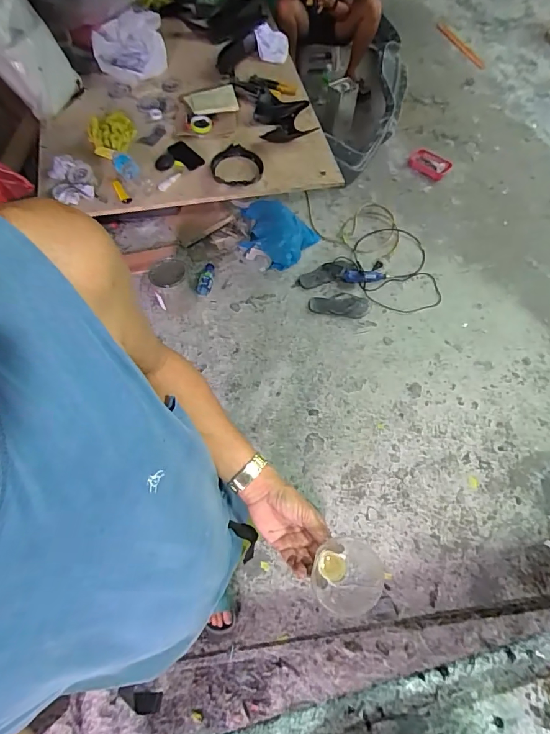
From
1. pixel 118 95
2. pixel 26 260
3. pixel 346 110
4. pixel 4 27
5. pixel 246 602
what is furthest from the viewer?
pixel 346 110

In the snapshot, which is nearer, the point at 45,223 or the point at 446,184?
the point at 45,223

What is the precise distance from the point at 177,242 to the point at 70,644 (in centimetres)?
181.2

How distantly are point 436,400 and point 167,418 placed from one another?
1.457 m

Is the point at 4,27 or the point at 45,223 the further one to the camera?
the point at 4,27

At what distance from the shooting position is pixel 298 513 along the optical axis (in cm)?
49.9

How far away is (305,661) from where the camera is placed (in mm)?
1193

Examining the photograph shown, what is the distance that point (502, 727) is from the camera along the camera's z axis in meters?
0.573

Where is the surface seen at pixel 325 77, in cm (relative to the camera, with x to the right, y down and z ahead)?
(30.3, -173.5, 240.4)

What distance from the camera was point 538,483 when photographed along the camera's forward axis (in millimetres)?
1454

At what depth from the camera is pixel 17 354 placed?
0.216 meters

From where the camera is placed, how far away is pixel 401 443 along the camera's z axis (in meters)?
1.514

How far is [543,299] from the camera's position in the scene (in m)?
1.813

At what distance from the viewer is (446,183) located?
2079mm

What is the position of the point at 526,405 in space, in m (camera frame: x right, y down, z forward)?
(0.993, 0.151, 1.586)

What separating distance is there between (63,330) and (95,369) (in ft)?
0.107

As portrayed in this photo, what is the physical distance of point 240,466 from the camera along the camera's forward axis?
512 mm

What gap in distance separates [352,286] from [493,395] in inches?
29.05

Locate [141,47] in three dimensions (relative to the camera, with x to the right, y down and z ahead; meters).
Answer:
(-0.596, -1.429, 1.795)

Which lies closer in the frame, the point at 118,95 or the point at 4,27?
the point at 4,27

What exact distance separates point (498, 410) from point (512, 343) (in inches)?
13.09

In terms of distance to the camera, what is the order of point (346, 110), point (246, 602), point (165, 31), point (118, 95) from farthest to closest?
point (346, 110) → point (165, 31) → point (118, 95) → point (246, 602)

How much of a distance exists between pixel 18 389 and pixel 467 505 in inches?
60.12
